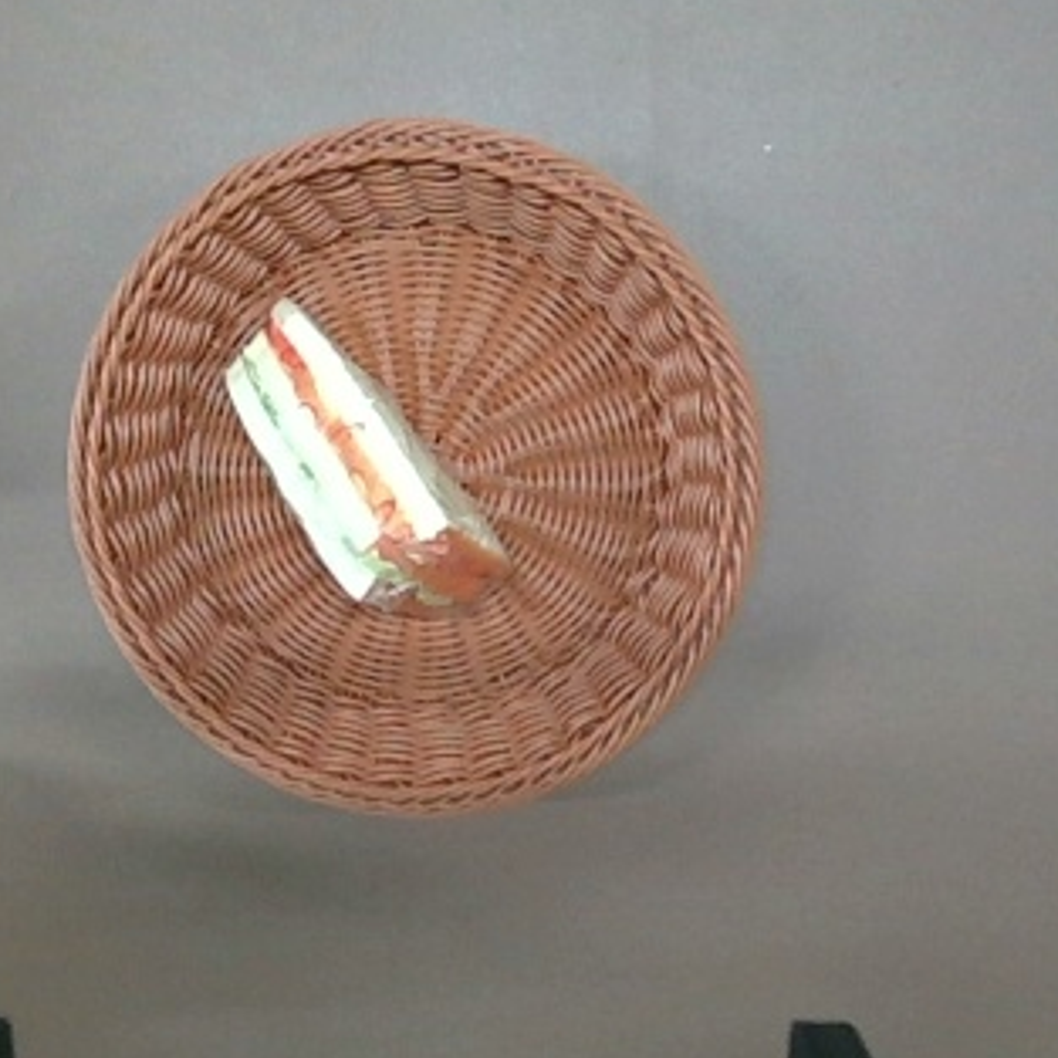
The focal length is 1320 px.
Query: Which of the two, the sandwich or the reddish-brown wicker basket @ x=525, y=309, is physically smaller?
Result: the sandwich
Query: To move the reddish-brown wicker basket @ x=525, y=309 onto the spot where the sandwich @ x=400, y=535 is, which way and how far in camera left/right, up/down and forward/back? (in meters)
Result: left: 0.048 metres / down: 0.106 metres / back: 0.091 metres
